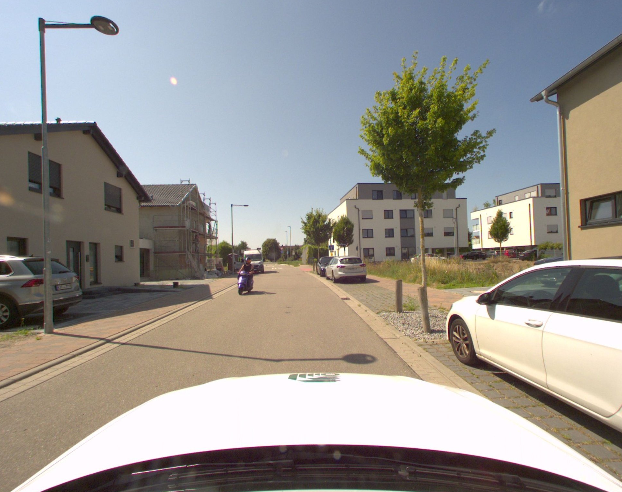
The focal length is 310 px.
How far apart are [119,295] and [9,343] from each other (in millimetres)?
8282

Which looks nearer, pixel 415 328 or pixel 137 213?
pixel 415 328

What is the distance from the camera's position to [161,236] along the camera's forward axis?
25863 millimetres

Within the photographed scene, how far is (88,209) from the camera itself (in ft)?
47.4

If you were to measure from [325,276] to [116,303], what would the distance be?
50.7ft

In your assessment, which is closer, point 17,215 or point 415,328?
point 415,328

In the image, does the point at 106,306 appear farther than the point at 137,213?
No

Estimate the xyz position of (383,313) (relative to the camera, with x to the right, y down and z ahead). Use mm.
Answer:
(1902, 1723, 8103)

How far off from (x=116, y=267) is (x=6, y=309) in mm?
10054

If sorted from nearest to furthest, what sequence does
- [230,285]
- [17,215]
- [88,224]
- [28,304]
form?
[28,304], [17,215], [88,224], [230,285]

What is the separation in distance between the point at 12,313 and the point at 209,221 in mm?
29893

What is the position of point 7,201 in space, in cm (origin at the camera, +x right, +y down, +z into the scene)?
(-1011, -145, 1046)

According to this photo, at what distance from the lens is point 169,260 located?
25871mm

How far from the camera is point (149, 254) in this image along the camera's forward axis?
999 inches

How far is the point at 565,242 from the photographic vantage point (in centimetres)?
941

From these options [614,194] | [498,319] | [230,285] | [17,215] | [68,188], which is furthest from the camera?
[230,285]

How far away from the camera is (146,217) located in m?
25.8

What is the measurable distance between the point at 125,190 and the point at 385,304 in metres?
15.9

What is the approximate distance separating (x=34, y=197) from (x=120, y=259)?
6.08 meters

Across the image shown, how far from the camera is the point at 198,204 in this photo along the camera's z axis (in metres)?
28.6

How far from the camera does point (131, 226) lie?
18128mm

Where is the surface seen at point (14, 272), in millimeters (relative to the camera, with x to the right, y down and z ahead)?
(-6787, 612, 7158)

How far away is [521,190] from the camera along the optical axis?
55.7m
